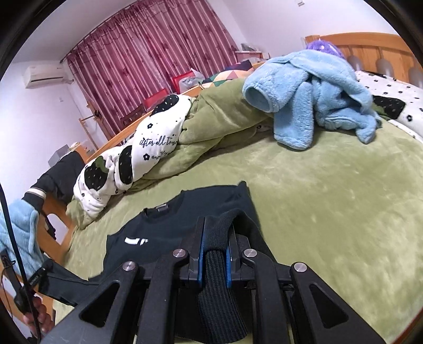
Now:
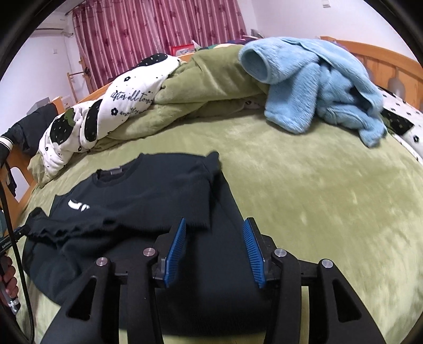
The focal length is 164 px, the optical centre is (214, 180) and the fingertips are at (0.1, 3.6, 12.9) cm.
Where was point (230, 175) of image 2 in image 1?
[257, 196]
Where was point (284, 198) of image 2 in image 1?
[298, 206]
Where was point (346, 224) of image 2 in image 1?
[347, 215]
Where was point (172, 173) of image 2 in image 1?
[214, 204]
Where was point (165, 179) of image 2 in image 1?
[209, 209]
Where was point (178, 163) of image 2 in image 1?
[216, 194]
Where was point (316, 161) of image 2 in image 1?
[320, 170]
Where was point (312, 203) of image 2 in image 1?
[319, 205]
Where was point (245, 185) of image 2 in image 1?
[269, 201]
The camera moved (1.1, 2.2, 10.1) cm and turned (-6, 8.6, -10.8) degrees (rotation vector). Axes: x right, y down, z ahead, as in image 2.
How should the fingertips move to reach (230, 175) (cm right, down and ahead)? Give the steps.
Match in image 1: (257, 196)
Lens distortion: small
Corrected for the turn = (257, 196) rotated by (6, -8.6, 10.8) degrees = (229, 184)
Shift in y = 184 - 175 = 9 px, too small to triangulate
Estimated depth ≈ 29.4 cm
Right of the camera = (x - centre x) · depth / focal length = (230 - 214) · 29.4 / 164 = 2.9 cm
Down from the camera = (y - centre y) · depth / focal length = (175 - 180) · 29.4 / 164 = -0.9 cm
Offset = (right, down, depth) - fingertips = (2.9, -0.9, 29.4) - (0.1, 3.6, 12.9) = (2.8, -4.5, 16.5) cm
Is that point where the fingertips would close? no
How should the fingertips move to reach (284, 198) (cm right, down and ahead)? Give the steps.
Match in image 1: (298, 206)
Lens distortion: too large to triangulate
Estimated depth ≈ 23.1 cm
Right of the camera ≈ 10.6 cm
Down from the camera ≈ 2.7 cm
Offset = (right, down, depth) - fingertips = (10.6, 2.7, 23.1) - (0.1, 3.6, 12.9) = (10.5, -0.9, 10.2) cm
Is that point where the fingertips would close? no
